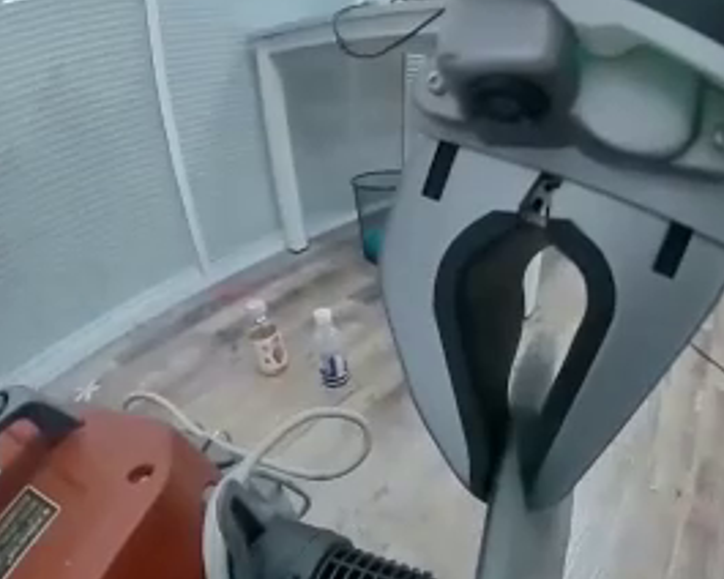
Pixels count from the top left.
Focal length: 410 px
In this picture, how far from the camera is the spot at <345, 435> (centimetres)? 75.6 centimetres.
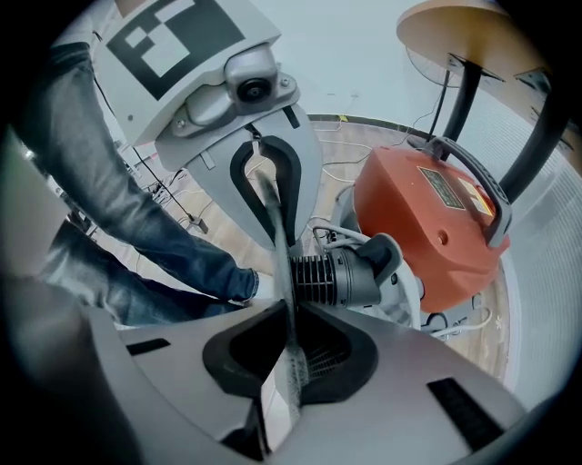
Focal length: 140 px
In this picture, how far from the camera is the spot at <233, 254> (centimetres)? 58.0 centimetres.
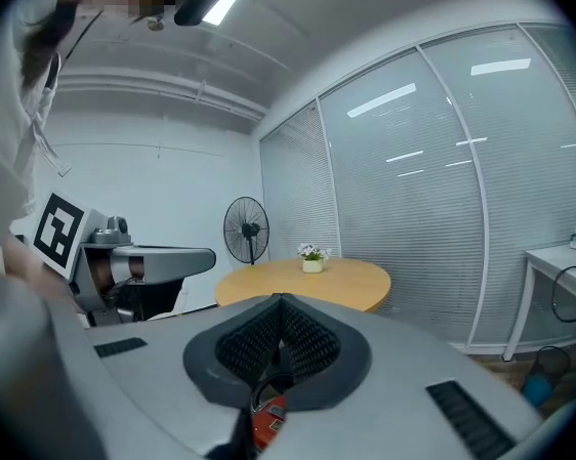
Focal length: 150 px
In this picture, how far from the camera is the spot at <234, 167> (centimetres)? 205.1 centimetres.
